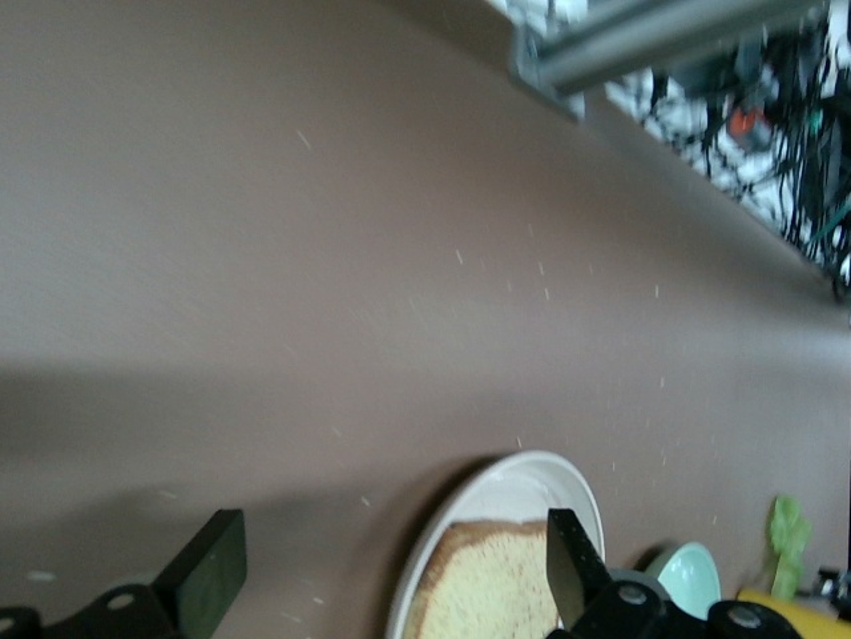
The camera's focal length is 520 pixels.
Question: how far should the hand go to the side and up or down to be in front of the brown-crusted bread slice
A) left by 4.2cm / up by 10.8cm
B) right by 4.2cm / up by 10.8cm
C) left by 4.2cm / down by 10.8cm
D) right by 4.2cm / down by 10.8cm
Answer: D

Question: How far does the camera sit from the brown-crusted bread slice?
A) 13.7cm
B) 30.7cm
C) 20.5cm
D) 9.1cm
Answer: B

